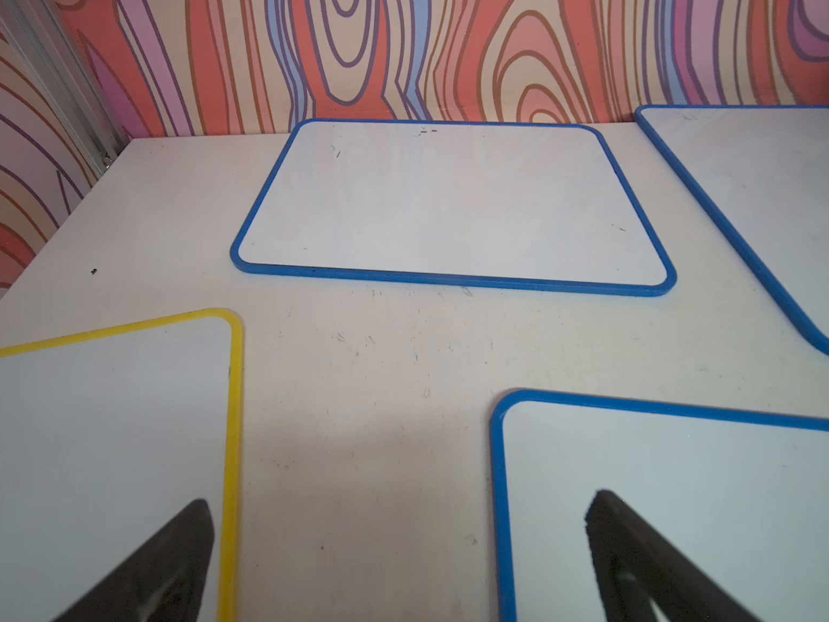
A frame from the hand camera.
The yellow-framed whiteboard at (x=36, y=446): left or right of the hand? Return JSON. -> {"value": "left"}
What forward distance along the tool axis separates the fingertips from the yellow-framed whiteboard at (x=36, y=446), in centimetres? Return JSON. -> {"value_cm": 6.7}
